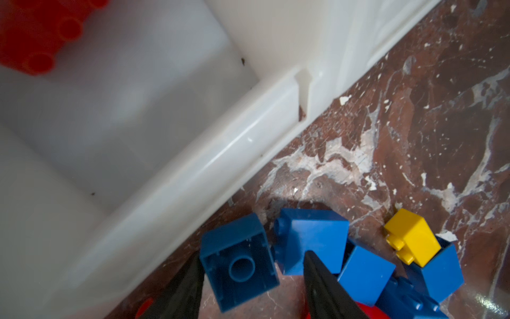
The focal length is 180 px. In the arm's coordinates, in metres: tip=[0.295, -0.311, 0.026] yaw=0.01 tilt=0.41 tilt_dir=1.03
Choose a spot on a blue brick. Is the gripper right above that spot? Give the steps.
Blue brick: pixel (239, 265)
Going straight down, the gripper lands at: (252, 262)
Gap right in the picture ≈ -0.008 m
Gap up in the picture ≈ 0.000 m
Picture right, in the arm's axes = (cos(yaw), sin(yaw)) = (cos(0.01), sin(0.01)) = (1.000, 0.010)
Picture up, in the arm's axes = (-sin(yaw), cos(yaw)) = (-0.010, 1.000)
Move = gap right × picture right + gap up × picture up = -0.008 × (1.000, 0.010) + 0.000 × (-0.010, 1.000) = (-0.008, 0.000) m
Goal = tip + move = (0.295, -0.311) + (-0.008, 0.000) = (0.287, -0.311) m
Length of the move = √((-0.008)² + 0.000²) = 0.008 m
Lined up (within 0.02 m)? 0.008 < 0.02, so yes
